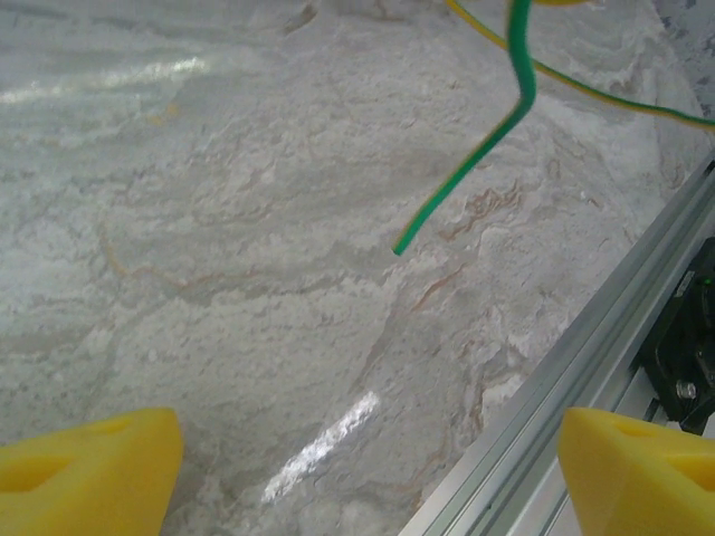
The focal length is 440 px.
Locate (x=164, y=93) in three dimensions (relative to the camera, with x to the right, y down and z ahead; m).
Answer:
(-0.067, -0.060, 0.147)

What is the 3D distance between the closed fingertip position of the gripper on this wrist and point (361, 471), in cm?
7.3

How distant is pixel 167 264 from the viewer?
136 mm

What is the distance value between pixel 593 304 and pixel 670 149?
231mm

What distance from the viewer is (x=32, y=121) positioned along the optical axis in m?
0.124

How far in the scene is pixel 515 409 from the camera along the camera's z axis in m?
0.207

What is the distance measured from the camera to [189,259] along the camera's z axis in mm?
140

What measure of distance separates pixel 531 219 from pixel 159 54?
0.198 meters

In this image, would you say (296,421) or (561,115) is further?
(561,115)

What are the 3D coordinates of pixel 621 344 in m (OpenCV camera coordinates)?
(0.164, 0.048, 0.275)

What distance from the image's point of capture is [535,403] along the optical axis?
0.215 metres

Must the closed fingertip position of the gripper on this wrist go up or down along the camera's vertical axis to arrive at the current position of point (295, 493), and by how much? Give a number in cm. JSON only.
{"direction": "down", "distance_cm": 3.8}

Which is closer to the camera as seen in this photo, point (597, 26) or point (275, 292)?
point (275, 292)

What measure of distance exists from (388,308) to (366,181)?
0.181 feet

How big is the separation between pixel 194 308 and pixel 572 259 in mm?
219

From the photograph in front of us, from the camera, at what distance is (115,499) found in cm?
7.2

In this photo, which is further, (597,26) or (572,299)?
(597,26)

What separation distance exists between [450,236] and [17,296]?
0.164 metres

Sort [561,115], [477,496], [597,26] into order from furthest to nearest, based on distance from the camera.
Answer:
[597,26]
[561,115]
[477,496]

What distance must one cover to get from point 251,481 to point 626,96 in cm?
40.4

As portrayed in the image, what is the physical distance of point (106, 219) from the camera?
12.9 centimetres

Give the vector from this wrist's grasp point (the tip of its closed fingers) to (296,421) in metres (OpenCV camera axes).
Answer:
(-0.024, 0.016, 0.054)

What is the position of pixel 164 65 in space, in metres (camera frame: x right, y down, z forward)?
(-0.068, -0.070, 0.149)

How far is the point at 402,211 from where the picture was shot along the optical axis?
195 mm

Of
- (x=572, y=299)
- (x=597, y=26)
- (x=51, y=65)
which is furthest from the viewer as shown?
(x=597, y=26)

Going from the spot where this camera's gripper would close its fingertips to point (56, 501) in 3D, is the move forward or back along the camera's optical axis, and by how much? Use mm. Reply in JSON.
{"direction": "back", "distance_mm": 34}

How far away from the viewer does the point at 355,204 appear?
0.181m
